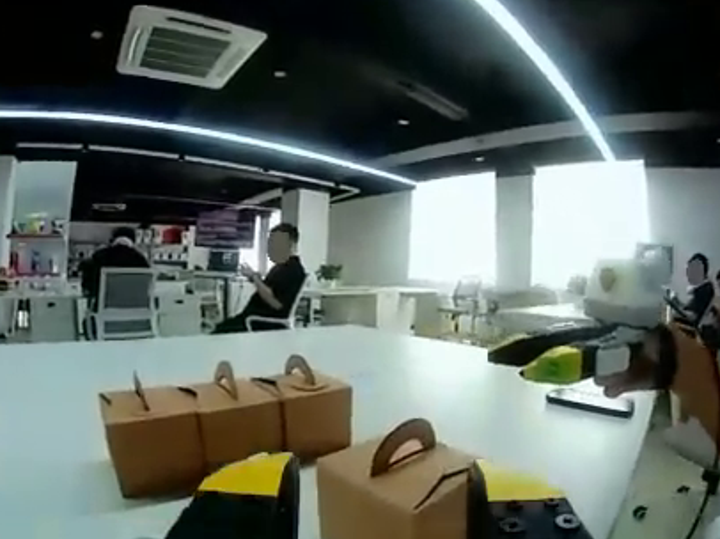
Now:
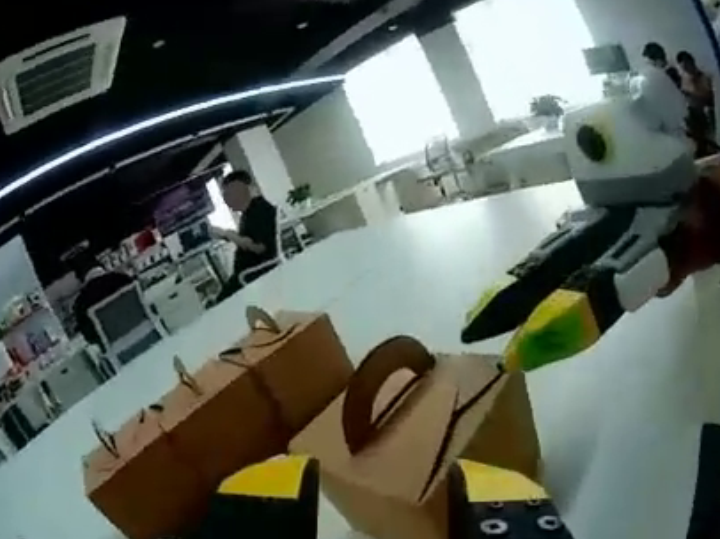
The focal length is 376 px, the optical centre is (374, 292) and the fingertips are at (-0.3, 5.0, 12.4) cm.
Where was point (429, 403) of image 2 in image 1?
[426, 466]
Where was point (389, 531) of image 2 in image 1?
out of view
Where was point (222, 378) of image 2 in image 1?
[255, 397]
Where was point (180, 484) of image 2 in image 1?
[190, 453]
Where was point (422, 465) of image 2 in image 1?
[418, 494]
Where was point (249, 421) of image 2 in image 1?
[257, 439]
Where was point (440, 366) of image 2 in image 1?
[437, 449]
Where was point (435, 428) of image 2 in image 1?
[429, 479]
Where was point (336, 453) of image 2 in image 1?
[358, 472]
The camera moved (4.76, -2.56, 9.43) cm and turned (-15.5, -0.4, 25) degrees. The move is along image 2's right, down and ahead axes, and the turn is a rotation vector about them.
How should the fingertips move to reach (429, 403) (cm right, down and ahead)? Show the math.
Same point in image 1: (426, 466)
Lens distortion: too large to triangulate
Depth by eye: about 17.4 cm
Right of the camera: about 2.7 cm
Down from the camera: about 5.3 cm
From the fingertips = (right, down, depth) - fingertips = (2.7, 5.3, 17.4) - (-0.3, 5.0, 12.4) = (3.0, 0.3, 5.0) cm
If I closed now, would that point be between the fingertips? no
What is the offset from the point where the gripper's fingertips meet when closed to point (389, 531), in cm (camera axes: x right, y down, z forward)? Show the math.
Same point in image 1: out of view, so can't triangulate
Depth by eye: about 16.5 cm
Right of the camera: about 0.8 cm
Down from the camera: about 12.3 cm
From the fingertips = (right, down, depth) - fingertips = (0.8, 12.3, 16.5) - (-0.3, 5.0, 12.4) = (1.1, 7.3, 4.1) cm
If I closed now, would that point be between the fingertips? no
